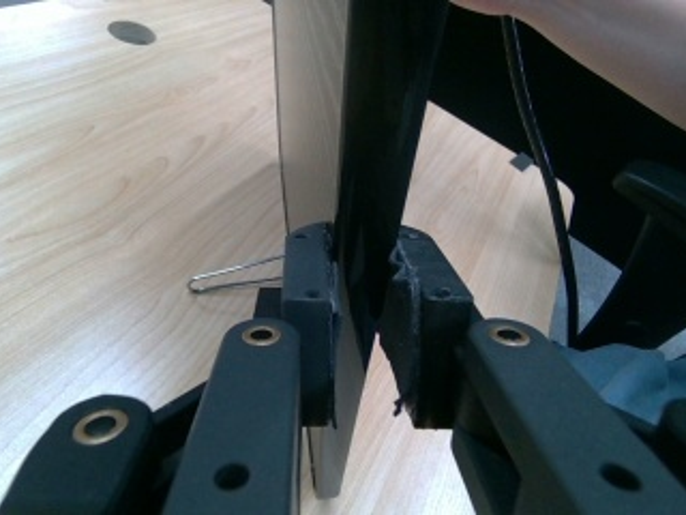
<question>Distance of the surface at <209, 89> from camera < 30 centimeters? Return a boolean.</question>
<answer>False</answer>
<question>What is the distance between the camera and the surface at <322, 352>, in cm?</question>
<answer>8.2 centimeters.</answer>
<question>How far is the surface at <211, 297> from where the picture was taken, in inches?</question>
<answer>12.2 inches.</answer>
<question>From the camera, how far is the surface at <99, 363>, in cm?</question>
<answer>25.2 centimeters.</answer>
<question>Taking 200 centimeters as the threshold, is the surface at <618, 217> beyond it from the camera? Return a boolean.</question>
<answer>False</answer>
